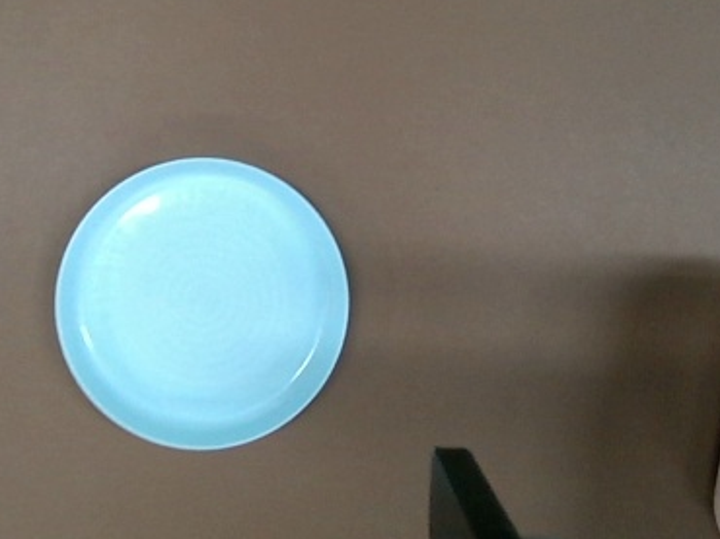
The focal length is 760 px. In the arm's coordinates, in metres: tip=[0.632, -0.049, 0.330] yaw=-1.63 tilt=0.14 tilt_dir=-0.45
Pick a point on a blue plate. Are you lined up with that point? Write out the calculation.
Blue plate: pixel (203, 283)
Going straight down, the gripper lands at: (215, 319)
Gap right in the image ≈ -0.007 m
Gap up in the image ≈ 0.025 m
Image right, in the arm's axes = (cos(yaw), sin(yaw)) = (cos(-1.63), sin(-1.63)) = (-0.059, -0.998)
Image up, in the arm's axes = (-sin(yaw), cos(yaw)) = (0.998, -0.059)
Move = gap right * image right + gap up * image up = -0.007 * (-0.059, -0.998) + 0.025 * (0.998, -0.059) = (0.025, 0.006) m
New position = tip + move = (0.632, -0.049) + (0.025, 0.006) = (0.657, -0.043) m
Length of the move = sqrt(0.025^2 + 0.006^2) = 0.026 m
Lined up (within 0.02 m)? 0.026 >= 0.02, so no
